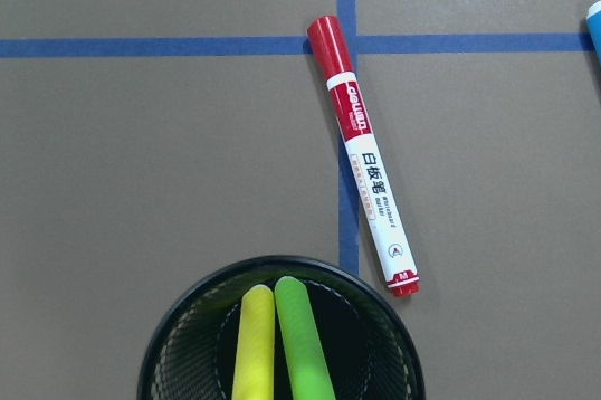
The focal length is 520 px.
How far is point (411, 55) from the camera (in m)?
0.270
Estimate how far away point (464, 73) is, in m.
0.269
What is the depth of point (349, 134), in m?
0.254
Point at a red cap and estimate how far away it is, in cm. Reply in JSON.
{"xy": [325, 35], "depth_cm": 25.8}
